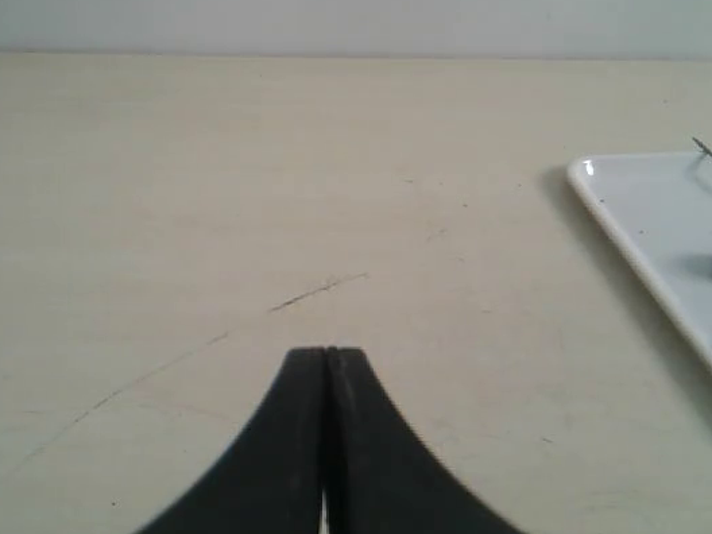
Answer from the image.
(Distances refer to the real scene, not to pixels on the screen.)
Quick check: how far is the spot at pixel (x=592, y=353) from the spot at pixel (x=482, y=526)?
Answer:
12.3 inches
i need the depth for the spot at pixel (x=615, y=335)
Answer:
14.7 inches
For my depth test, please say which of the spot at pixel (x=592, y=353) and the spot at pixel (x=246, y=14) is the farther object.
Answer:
The spot at pixel (x=246, y=14)
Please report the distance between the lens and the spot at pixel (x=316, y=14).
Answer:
24.6 inches
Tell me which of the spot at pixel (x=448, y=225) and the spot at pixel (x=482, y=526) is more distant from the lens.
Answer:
The spot at pixel (x=448, y=225)
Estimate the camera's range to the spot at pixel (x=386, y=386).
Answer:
13.2 inches
